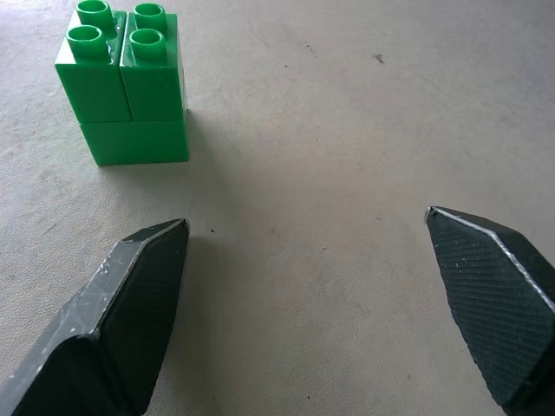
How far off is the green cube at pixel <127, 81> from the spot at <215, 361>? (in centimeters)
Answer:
8.2 centimeters
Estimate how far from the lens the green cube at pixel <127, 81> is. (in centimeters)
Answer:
9.9 centimeters
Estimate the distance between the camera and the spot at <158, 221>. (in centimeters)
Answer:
10.9 centimeters
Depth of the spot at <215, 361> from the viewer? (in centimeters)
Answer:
8.5 centimeters
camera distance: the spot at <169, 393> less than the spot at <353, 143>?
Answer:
yes
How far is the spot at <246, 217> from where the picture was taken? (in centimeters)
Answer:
11.3 centimeters
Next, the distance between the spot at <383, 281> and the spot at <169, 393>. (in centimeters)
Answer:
6.7 centimeters
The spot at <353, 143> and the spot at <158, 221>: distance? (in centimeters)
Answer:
8.2 centimeters
